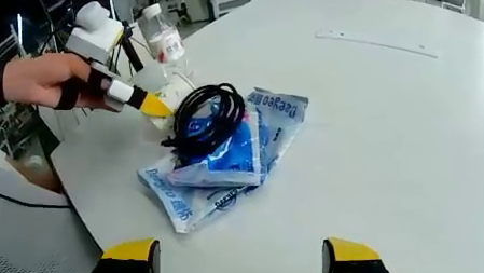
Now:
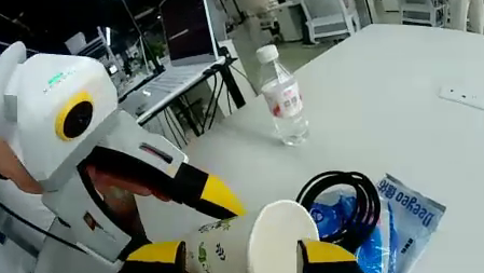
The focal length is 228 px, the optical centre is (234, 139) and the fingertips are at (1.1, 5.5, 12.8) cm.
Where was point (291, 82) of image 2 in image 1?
[173, 31]
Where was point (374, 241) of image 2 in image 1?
[242, 133]
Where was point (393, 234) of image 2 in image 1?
[263, 128]
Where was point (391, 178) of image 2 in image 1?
[259, 89]
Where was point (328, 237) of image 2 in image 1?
[198, 135]
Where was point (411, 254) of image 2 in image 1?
[281, 140]
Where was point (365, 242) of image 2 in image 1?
[234, 134]
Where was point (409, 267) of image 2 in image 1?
[280, 150]
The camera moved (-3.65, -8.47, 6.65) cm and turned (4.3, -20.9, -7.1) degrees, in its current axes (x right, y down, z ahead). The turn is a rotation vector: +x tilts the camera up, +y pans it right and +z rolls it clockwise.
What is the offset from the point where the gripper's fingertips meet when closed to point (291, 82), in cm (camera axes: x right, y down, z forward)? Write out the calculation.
In image 1: (173, 31)
Lens distortion: too large to triangulate
Depth ≈ 34.1 cm
Right of the camera ≈ 8.9 cm
Down from the camera ≈ -8.9 cm
From the fingertips = (right, down, depth) - fingertips = (8.9, -8.9, 34.1) - (1.1, 5.5, 12.8) = (7.8, -14.4, 21.3) cm
Between the fingers? no
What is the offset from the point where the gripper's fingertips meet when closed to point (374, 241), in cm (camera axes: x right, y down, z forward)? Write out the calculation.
In image 1: (242, 133)
Lens distortion: too large to triangulate
Depth ≈ 18.4 cm
Right of the camera ≈ 14.3 cm
Down from the camera ≈ 10.4 cm
From the fingertips = (right, down, depth) - fingertips = (14.3, 10.4, 18.4) - (1.1, 5.5, 12.8) = (13.2, 4.9, 5.6) cm
Between the fingers? no
